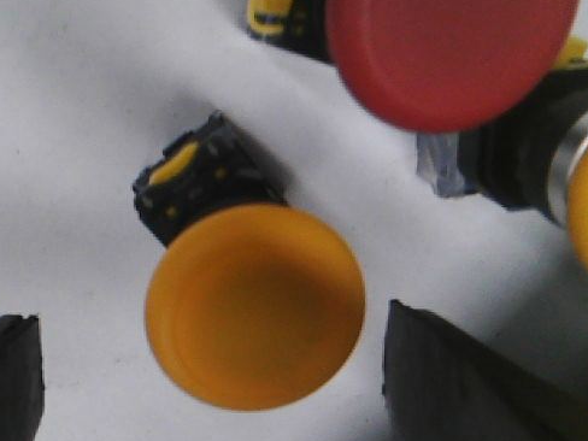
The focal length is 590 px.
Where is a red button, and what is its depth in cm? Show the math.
Location: (444, 37)
Endpoints: (328, 42), (563, 42)
Span in the image = 563 - 328 = 235 px
Physical span ≈ 3.7 cm
Distance = focal length × physical span / span in the image = 590 × 3.7 / 235 = 9.3 cm
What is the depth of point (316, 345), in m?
0.104
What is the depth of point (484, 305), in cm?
19.7
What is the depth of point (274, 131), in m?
0.168
